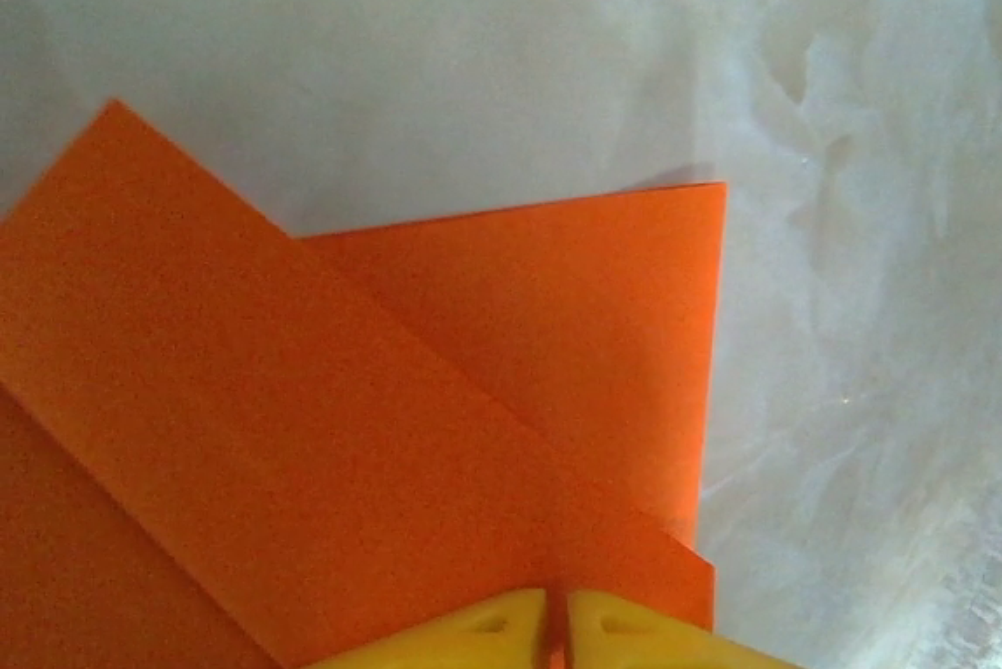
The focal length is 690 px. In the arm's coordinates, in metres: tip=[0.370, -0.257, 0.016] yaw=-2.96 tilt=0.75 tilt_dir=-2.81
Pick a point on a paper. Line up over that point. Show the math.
Paper: pixel (351, 437)
Spot straight below the gripper: (544, 615)
Gap right in the image ≈ -0.025 m
Gap up in the image ≈ 0.035 m
Image right, in the arm's axes = (cos(yaw), sin(yaw)) = (cos(-2.96), sin(-2.96)) = (-0.984, -0.181)
Image up, in the arm's axes = (-sin(yaw), cos(yaw)) = (0.181, -0.984)
Move = gap right × image right + gap up × image up = -0.025 × (-0.984, -0.181) + 0.035 × (0.181, -0.984) = (0.031, -0.030) m
Target = tip + move = (0.370, -0.257) + (0.031, -0.030) = (0.401, -0.287) m
Length of the move = √(0.031² + (-0.030)²) = 0.043 m
Lined up before the move (within 0.02 m)? 0.043 ≥ 0.02, so no
